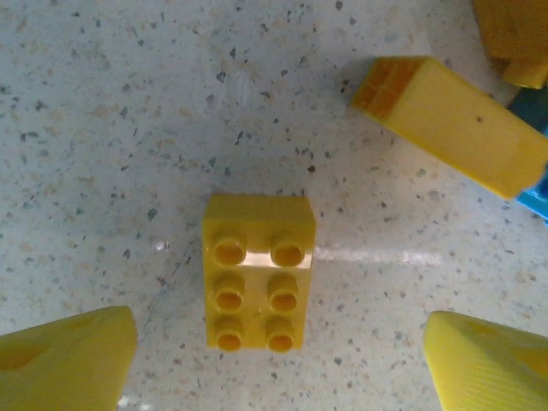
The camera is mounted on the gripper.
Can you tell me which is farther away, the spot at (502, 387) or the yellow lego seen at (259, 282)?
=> The yellow lego seen at (259, 282)
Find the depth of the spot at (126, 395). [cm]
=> 14.4 centimeters
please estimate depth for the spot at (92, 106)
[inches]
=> 3.8 inches
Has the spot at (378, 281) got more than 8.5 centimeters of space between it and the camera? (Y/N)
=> Y
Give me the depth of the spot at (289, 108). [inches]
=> 3.9 inches
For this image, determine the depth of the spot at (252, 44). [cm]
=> 9.1 centimeters
